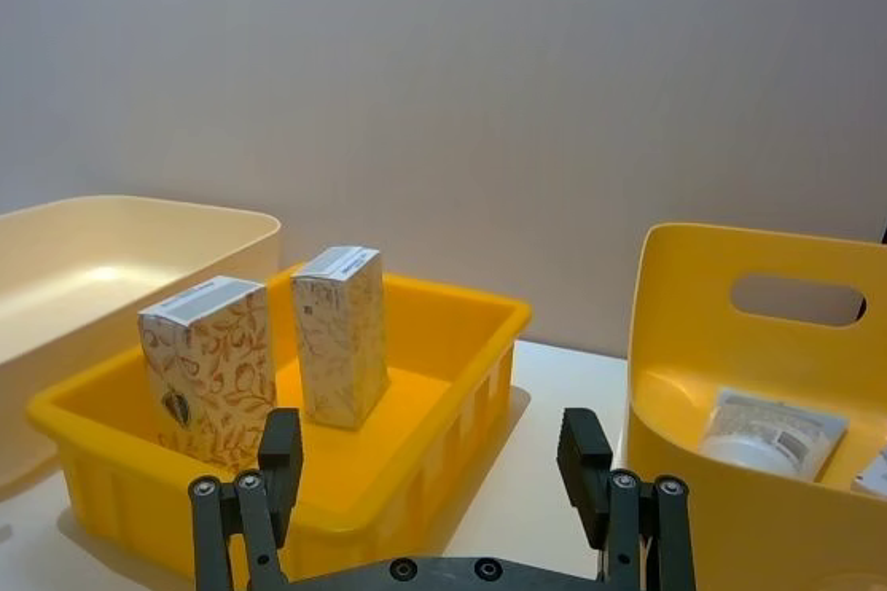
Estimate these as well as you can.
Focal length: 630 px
- Give the true size of the white carton at (336,289) along its longest axis. Report lengths in cm.
- 11.1 cm
- For the white carton at (336,289) and the small yellow bin at (771,536), which is farther from the camera?
- the white carton
- Measure how far the white carton at (336,289) and the small yellow bin at (771,536) are from each other. Report lengths in cm.
- 23.5 cm
